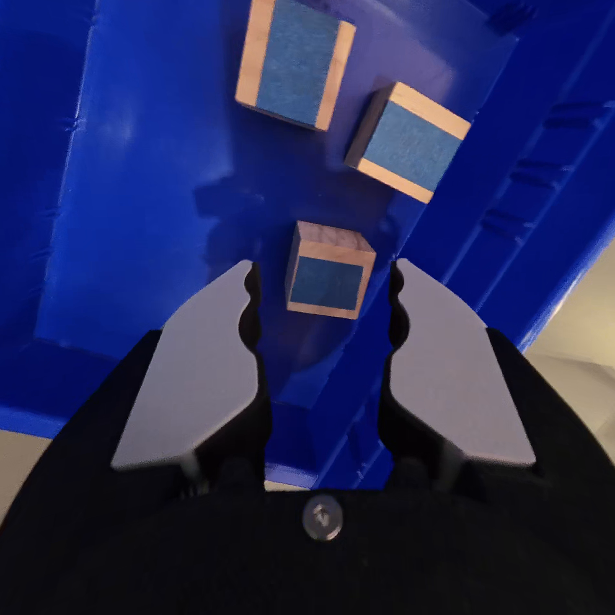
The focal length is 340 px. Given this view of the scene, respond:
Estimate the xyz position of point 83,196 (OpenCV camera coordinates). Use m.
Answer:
(-0.115, -0.059, 0.178)

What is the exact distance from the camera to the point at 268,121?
0.546 ft

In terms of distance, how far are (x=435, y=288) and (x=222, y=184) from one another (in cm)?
12.9

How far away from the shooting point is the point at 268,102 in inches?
5.11

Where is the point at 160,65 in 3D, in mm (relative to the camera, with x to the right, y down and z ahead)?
(-68, -114, 153)

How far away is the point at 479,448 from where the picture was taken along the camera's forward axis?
6.4 cm

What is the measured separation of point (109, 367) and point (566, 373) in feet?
1.110

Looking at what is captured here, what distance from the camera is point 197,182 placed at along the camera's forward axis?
0.178m

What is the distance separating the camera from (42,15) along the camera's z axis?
4.74 inches

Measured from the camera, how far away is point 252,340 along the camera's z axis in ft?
0.357

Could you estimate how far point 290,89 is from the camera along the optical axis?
128 mm

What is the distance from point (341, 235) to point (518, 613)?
0.158 m

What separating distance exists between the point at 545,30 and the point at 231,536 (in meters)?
0.219

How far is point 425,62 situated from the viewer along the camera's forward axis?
0.157 m

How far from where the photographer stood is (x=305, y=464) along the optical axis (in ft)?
0.735

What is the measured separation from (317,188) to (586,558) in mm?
173

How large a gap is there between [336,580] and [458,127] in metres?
0.160

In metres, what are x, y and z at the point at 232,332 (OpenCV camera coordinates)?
(-0.020, 0.006, 0.094)
